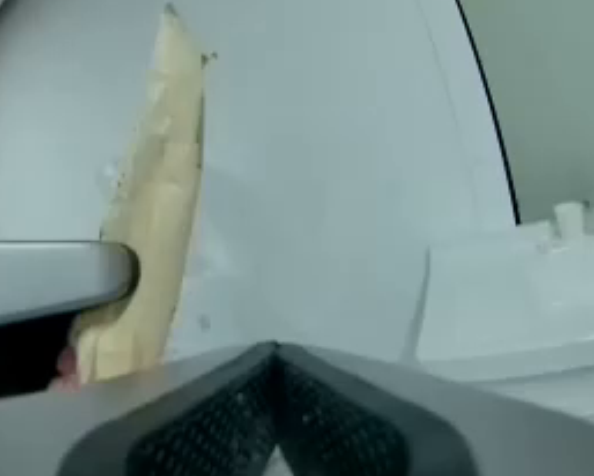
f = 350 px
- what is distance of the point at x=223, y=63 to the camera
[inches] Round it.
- 41 in.
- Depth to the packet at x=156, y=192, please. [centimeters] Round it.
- 15 cm.
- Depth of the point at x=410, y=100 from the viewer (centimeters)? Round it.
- 87 cm.
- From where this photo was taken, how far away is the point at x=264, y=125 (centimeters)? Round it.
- 105 cm.
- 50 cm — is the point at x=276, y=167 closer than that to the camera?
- Nope.
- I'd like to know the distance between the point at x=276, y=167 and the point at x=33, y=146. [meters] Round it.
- 1.53 m.
